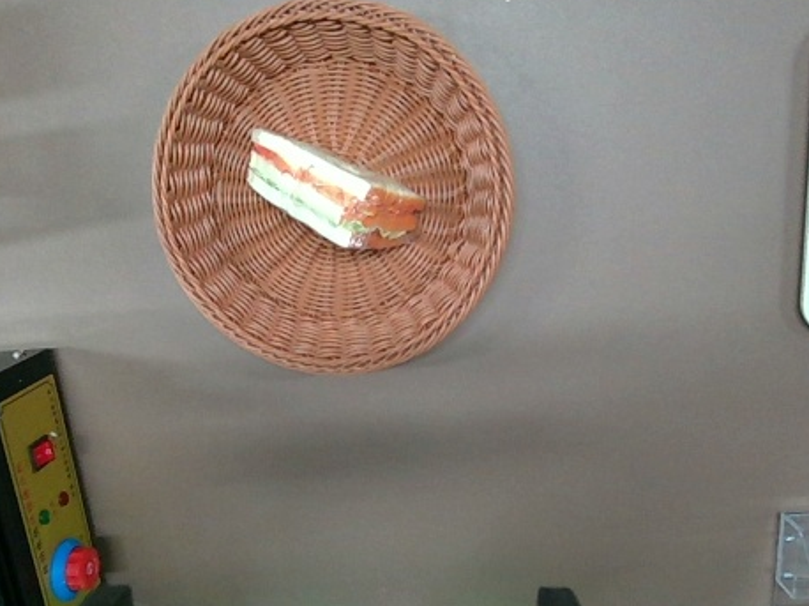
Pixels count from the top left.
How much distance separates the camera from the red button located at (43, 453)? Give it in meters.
0.617 meters.
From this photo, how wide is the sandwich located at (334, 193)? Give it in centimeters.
5.4 centimeters.
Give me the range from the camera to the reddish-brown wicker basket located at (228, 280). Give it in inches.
23.9 inches.
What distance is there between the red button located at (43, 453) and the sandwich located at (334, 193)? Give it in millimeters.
362 millimeters.
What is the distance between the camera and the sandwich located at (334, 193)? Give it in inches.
19.4 inches.
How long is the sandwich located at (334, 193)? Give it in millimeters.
147 millimeters.
